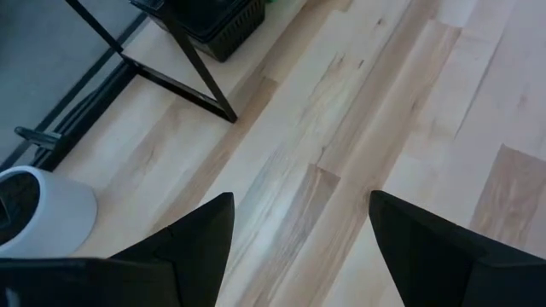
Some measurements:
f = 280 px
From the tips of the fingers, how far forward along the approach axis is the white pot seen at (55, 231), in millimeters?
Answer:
160 mm along the approach axis.
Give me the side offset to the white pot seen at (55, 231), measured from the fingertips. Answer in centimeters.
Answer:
Best guess: 25.5 cm left.
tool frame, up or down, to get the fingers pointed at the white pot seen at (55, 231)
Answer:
Move the gripper down.
